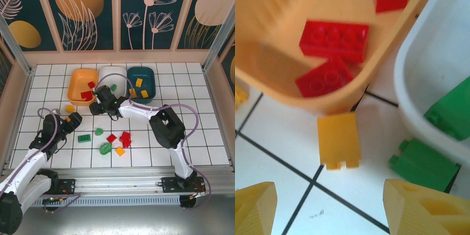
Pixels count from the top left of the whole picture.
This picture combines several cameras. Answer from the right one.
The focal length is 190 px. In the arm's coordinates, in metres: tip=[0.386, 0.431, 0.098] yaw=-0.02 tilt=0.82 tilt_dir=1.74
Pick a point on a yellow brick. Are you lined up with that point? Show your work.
Yellow brick: at (337, 140)
Going straight down, the gripper lands at: (347, 189)
Error right in the picture ≈ -0.002 m
Error up in the picture ≈ 0.036 m
Picture right, in the arm's axes = (cos(yaw), sin(yaw)) = (cos(-0.02), sin(-0.02)) = (1.000, -0.020)
Picture up, in the arm's axes = (-sin(yaw), cos(yaw)) = (0.020, 1.000)
Move = error right * picture right + error up * picture up = -0.002 * (1.000, -0.020) + 0.036 * (0.020, 1.000) = (-0.001, 0.036) m
Goal = tip + move = (0.386, 0.431) + (-0.001, 0.036) = (0.385, 0.467) m
Distance to move = sqrt((-0.001)^2 + 0.036^2) = 0.036 m
Lined up (within 0.02 m)? 0.036 >= 0.02, so no
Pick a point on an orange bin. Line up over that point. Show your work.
Orange bin: at (241, 54)
Going straight down, the gripper lands at: (347, 189)
Error right in the picture ≈ -0.102 m
Error up in the picture ≈ 0.139 m
Picture right, in the arm's axes = (cos(yaw), sin(yaw)) = (cos(-0.02), sin(-0.02)) = (1.000, -0.020)
Picture up, in the arm's axes = (-sin(yaw), cos(yaw)) = (0.020, 1.000)
Move = error right * picture right + error up * picture up = -0.102 * (1.000, -0.020) + 0.139 * (0.020, 1.000) = (-0.099, 0.141) m
Goal = tip + move = (0.386, 0.431) + (-0.099, 0.141) = (0.287, 0.572) m
Distance to move = sqrt((-0.099)^2 + 0.141^2) = 0.172 m
Already lined up (within 0.02 m)? 0.172 >= 0.02, so no
